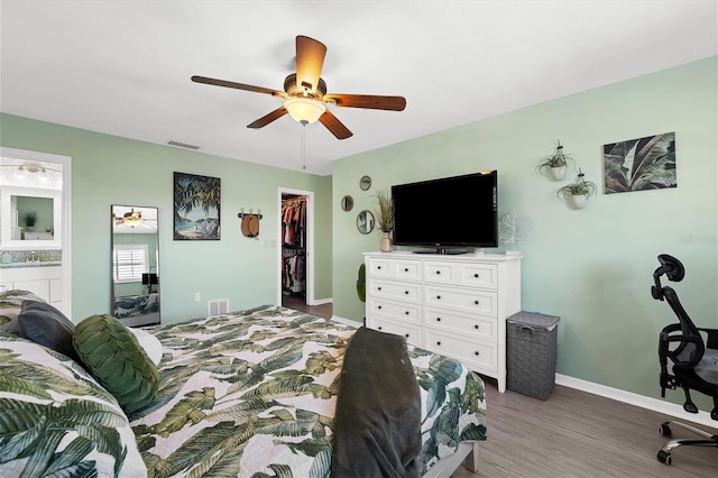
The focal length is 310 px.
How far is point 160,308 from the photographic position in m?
4.06

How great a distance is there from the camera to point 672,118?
2275mm

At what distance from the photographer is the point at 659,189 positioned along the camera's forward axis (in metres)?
2.32

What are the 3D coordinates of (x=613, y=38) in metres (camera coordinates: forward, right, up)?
(1.96, 1.59, 1.26)

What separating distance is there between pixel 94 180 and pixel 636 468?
17.6ft

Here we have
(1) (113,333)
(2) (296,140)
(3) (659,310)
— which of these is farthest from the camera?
(2) (296,140)

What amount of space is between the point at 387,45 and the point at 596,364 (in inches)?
116

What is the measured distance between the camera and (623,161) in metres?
2.46

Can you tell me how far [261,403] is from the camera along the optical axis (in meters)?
1.20

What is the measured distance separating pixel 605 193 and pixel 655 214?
35 centimetres

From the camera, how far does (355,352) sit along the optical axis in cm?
154

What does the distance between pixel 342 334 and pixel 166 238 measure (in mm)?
3313

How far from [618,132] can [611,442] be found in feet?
7.35

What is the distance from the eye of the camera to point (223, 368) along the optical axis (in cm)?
151

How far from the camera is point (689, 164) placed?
7.26 ft

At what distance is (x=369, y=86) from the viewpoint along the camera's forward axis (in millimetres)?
2523

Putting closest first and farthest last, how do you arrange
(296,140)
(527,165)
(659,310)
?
1. (659,310)
2. (527,165)
3. (296,140)

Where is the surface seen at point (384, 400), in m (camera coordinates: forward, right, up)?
(1.16, 0.09, -0.60)

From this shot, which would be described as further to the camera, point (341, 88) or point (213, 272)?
point (213, 272)

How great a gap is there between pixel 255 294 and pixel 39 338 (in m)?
3.96

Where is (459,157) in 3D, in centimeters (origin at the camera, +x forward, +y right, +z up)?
(345, 111, 90)

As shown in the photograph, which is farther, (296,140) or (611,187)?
(296,140)

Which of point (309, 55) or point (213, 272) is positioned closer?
point (309, 55)
